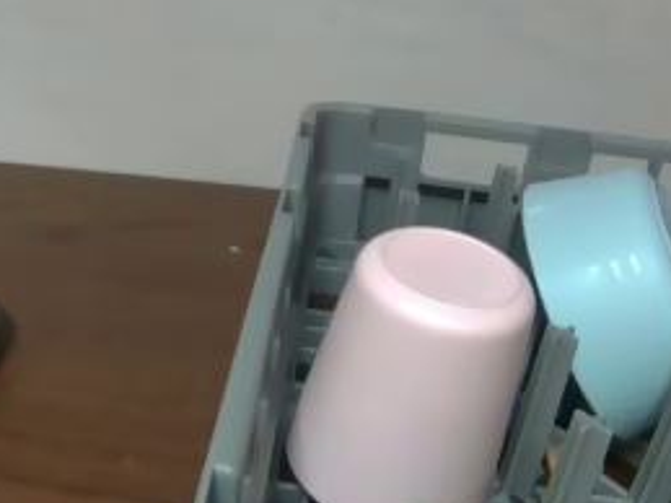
[request] Can you tell how far the spot at <37, 478> is from the camera, in millimetres? Tell me briefly.
[reply] The camera is 335 mm from the spot at <37, 478>.
[request] Tell me if the spot at <415, 359> is nearer to the camera than 100 mm.
[reply] no
[request] the spot at <483, 226> further than 200 mm from cam
[reply] yes
[request] Say which is more distant from the camera: the spot at <529, 86> or the spot at <216, 286>. Tell me briefly.
[reply] The spot at <529, 86>, I'd say.
[request] Depth of the spot at <576, 81> from the viewer, in millimetres? Tell me briefly.
[reply] Close to 597 mm.
